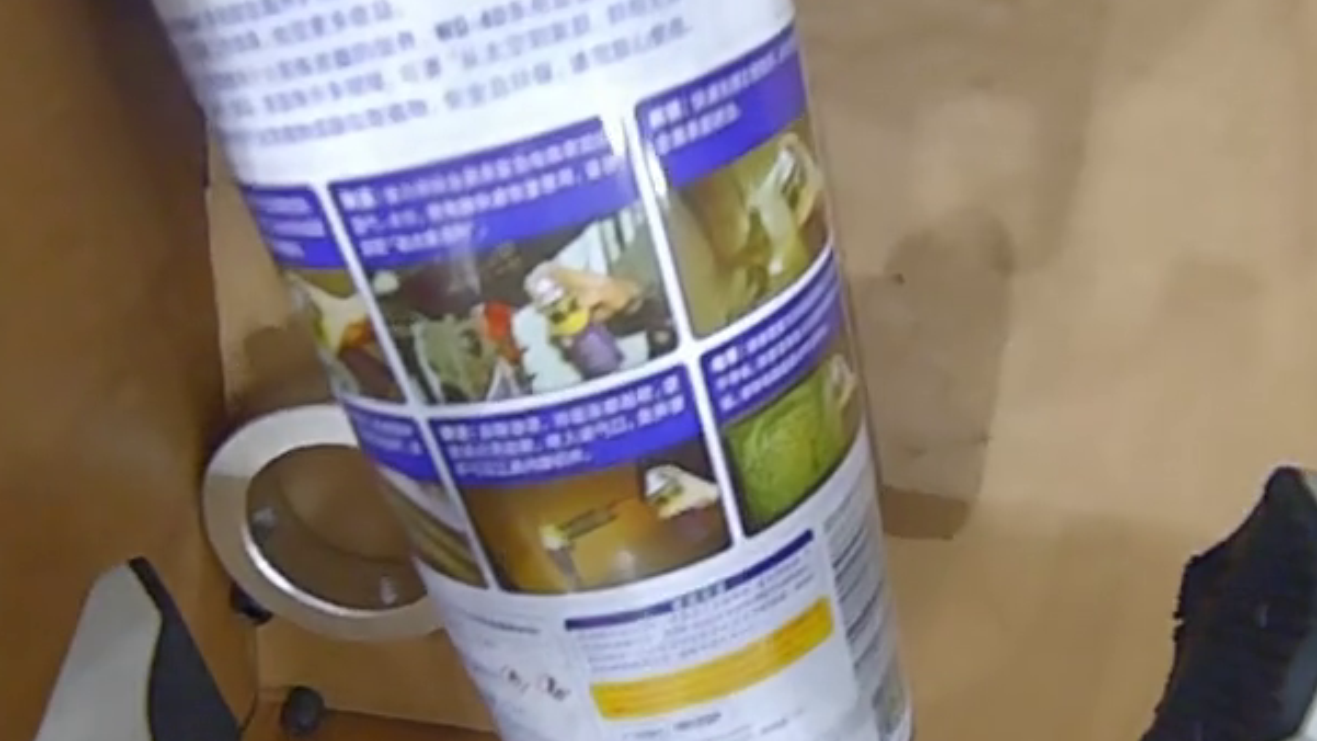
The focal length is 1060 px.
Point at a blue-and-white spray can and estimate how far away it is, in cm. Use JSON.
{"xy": [513, 106], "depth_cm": 8.9}
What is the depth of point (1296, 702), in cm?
7.9
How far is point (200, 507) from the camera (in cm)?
17.0
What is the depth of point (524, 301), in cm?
9.8
